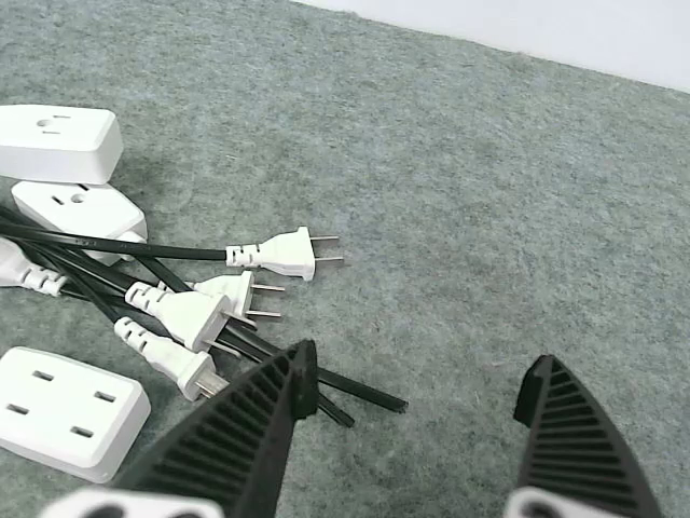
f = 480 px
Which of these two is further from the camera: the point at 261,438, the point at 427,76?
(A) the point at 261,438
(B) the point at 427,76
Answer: (B)
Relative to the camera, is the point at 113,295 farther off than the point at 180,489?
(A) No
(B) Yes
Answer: (B)
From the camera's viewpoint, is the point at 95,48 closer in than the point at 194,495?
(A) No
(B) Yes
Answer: (A)
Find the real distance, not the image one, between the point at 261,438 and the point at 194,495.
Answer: 1.8cm
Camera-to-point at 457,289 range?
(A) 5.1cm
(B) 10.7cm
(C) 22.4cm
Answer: (C)
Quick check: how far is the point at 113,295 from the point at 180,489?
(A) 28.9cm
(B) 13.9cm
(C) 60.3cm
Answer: (B)
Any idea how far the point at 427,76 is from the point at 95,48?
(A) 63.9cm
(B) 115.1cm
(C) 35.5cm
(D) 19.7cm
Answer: (D)
